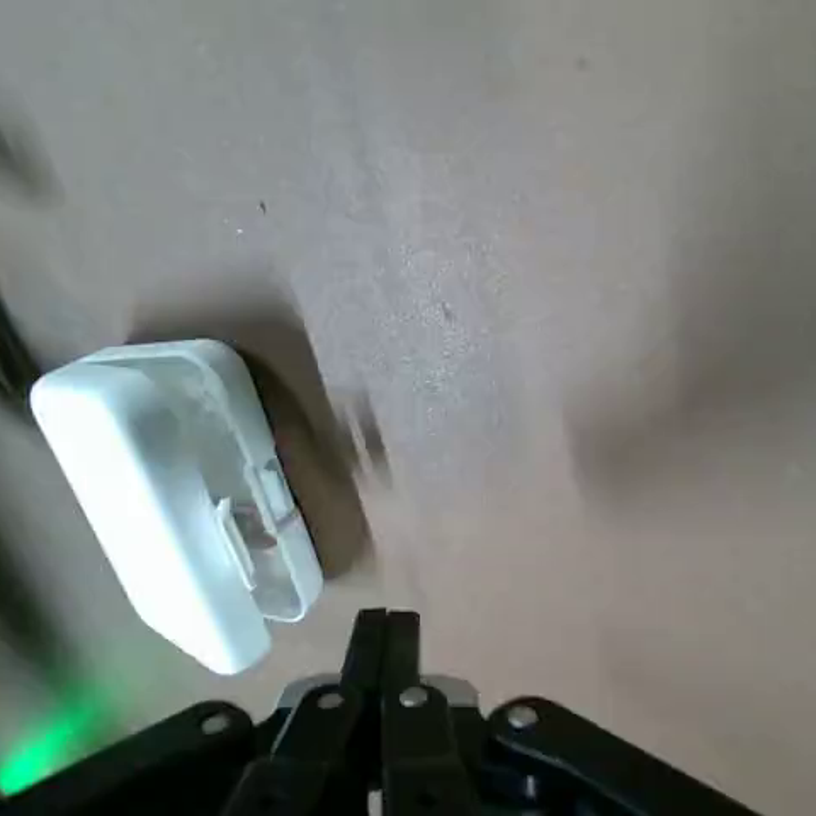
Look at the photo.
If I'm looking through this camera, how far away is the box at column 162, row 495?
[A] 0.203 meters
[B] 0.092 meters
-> A
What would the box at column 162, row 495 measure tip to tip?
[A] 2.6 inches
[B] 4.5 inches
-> B
